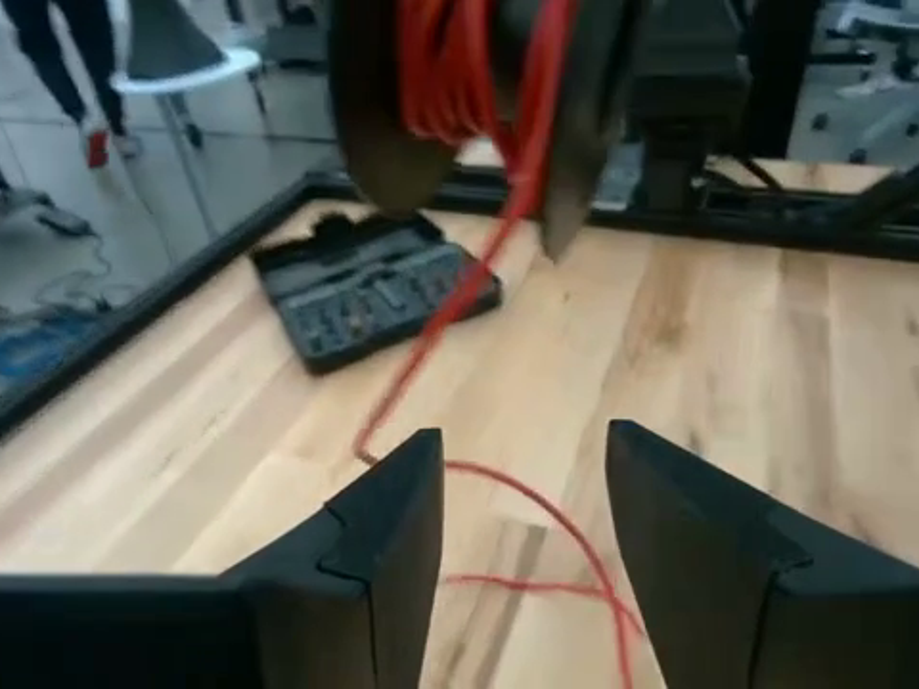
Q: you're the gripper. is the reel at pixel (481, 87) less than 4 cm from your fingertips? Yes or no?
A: No
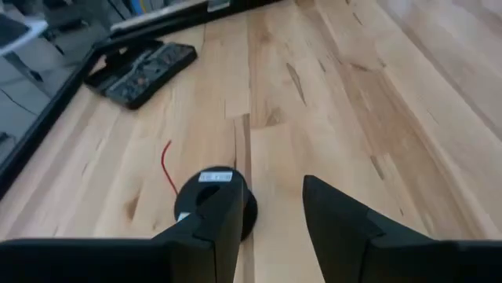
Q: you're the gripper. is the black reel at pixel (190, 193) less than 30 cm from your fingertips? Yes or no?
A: Yes
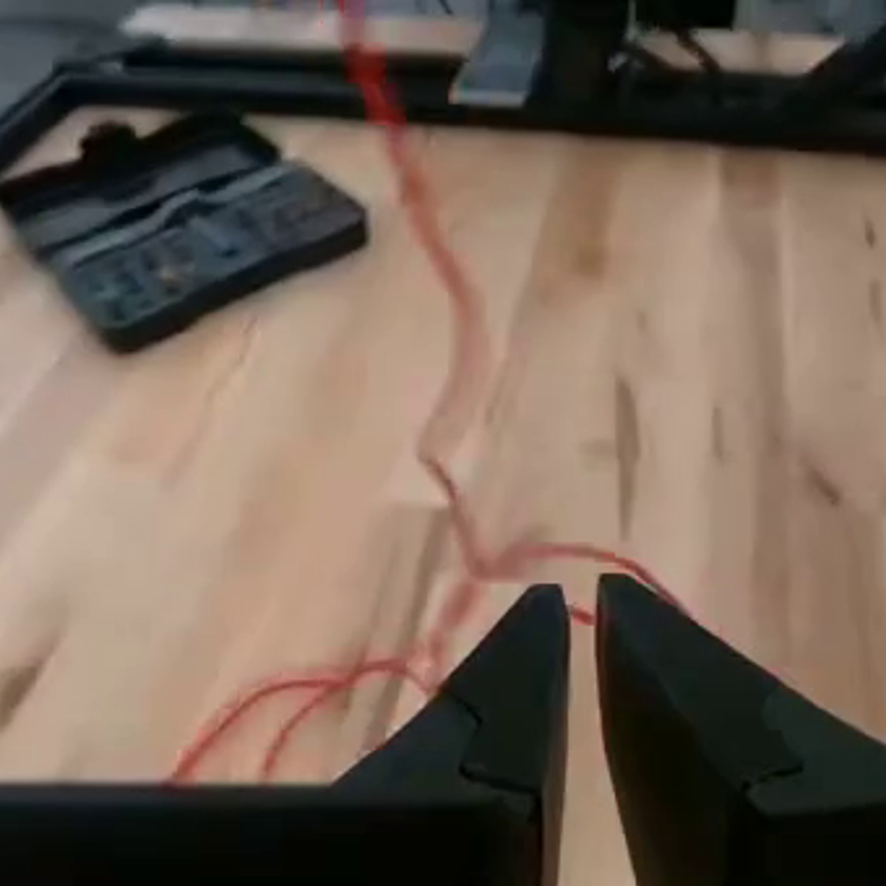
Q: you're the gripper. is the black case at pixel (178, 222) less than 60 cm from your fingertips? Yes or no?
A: Yes
